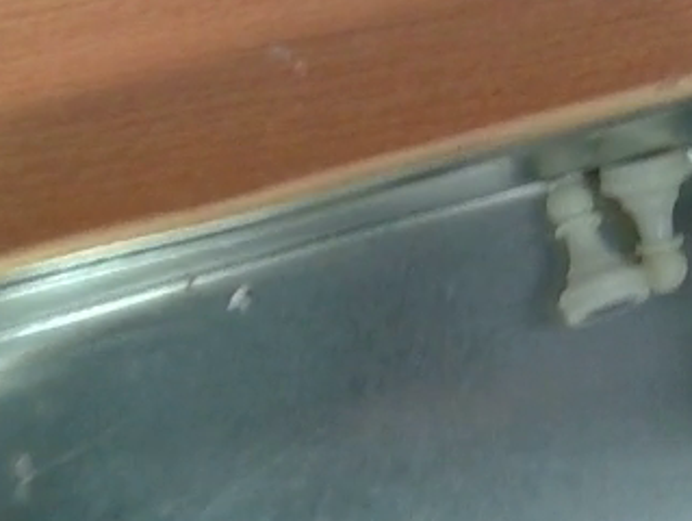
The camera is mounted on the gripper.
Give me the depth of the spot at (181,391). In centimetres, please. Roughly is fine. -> 16 centimetres from the camera.
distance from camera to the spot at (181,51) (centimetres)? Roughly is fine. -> Somewhere near 17 centimetres.
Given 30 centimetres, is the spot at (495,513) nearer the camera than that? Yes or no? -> Yes.
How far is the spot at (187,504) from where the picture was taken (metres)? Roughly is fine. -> Roughly 0.16 metres.
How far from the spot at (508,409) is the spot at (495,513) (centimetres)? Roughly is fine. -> Around 2 centimetres.
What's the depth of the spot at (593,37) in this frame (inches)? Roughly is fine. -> Approximately 6 inches.
